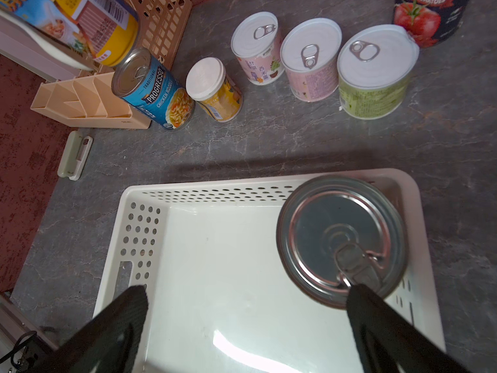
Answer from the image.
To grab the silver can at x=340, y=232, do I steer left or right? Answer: Right.
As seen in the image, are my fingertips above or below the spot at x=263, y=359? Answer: Above.
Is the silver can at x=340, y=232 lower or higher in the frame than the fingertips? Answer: Higher.
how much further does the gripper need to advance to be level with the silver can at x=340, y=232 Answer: 6.1 centimetres.
